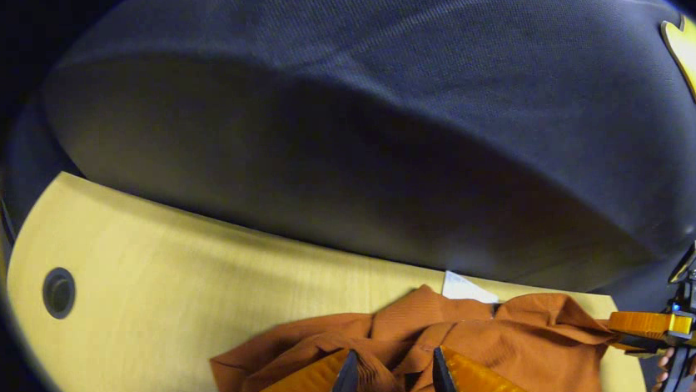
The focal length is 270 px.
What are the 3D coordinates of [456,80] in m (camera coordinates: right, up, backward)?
(0.039, 0.054, -0.090)

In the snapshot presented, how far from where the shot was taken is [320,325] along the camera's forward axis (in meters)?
0.17

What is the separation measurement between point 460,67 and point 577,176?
104mm

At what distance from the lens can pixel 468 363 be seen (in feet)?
0.30

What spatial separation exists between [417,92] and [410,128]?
1.9 cm

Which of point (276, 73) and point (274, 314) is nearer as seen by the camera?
point (276, 73)

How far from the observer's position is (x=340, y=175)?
138 mm

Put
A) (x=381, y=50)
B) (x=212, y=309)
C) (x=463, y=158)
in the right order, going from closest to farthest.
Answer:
(x=381, y=50) → (x=463, y=158) → (x=212, y=309)

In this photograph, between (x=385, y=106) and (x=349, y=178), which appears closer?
(x=385, y=106)

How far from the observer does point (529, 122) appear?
0.10m

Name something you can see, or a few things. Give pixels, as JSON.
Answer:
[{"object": "pale wooden table", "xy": [156, 281]}]

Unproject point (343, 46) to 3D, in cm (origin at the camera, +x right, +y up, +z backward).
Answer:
(-0.5, 6.3, -8.5)

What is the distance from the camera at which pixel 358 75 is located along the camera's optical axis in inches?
3.68

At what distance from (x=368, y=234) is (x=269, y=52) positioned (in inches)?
5.57

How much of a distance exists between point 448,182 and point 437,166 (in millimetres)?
14

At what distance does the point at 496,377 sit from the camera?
0.248 feet

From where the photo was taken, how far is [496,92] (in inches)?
3.58

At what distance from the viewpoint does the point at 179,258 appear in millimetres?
186
